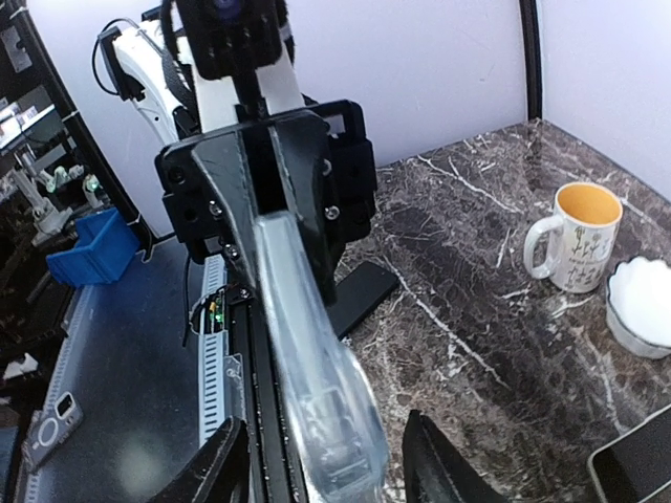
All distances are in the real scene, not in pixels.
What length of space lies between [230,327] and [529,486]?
449 mm

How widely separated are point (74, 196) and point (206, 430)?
1.110 metres

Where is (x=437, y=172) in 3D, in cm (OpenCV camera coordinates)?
(22.3, -16.0, 68.1)

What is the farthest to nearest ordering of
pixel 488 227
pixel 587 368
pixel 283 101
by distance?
pixel 488 227, pixel 587 368, pixel 283 101

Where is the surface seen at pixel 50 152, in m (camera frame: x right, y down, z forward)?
(-0.663, -0.242, 0.669)

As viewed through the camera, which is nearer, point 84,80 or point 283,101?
point 283,101

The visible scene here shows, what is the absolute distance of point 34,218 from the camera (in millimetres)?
995

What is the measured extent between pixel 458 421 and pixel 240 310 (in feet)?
1.171

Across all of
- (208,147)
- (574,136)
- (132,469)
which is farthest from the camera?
(574,136)

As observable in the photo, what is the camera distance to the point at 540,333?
0.373 m

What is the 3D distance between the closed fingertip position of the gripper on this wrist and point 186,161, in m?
0.119

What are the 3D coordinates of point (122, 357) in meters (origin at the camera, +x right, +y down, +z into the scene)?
(-0.354, 0.183, 0.540)

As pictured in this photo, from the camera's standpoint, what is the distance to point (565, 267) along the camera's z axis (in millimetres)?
375

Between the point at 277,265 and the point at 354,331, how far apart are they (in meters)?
0.387

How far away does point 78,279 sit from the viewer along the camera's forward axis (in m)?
0.732

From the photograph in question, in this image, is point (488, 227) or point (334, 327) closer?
point (334, 327)

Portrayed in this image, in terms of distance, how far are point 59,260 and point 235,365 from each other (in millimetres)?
568

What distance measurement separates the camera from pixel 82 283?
741 millimetres

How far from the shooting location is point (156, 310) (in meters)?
0.606

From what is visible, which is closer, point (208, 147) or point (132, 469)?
point (208, 147)

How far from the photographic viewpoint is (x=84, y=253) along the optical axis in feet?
2.154

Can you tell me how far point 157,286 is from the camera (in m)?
0.658

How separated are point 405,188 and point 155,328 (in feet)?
1.725

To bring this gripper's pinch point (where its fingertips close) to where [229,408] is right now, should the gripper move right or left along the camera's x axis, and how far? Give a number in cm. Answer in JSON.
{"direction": "left", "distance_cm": 12.4}

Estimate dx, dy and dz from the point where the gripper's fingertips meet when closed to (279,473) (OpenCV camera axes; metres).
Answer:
(-0.051, 0.190, 0.248)

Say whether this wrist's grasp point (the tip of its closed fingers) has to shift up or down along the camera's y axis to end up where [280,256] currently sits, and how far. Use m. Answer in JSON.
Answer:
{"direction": "up", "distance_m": 0.051}

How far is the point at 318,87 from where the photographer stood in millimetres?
671
